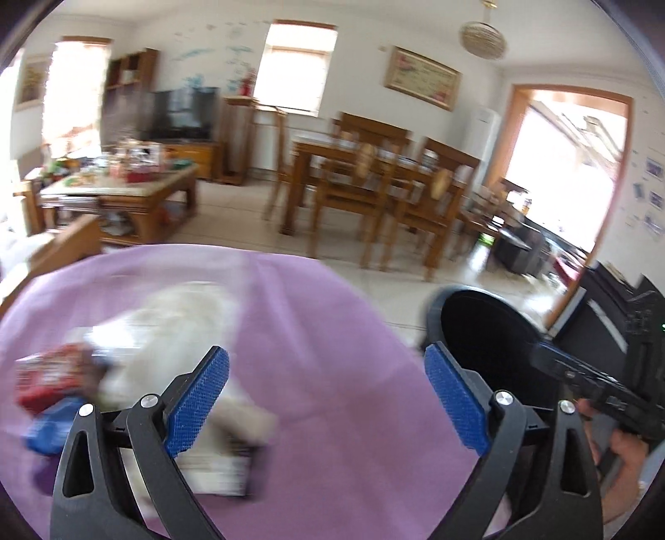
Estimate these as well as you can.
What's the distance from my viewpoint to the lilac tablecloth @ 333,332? 0.9 ft
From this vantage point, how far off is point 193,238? 5.7 ft
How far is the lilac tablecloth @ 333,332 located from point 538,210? 15.3 ft
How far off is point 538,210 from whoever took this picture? 10.2 ft
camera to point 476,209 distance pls 9.3 ft
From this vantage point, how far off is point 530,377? 1.0 ft
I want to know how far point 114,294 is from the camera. 0.8 ft
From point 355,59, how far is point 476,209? 8.3 ft
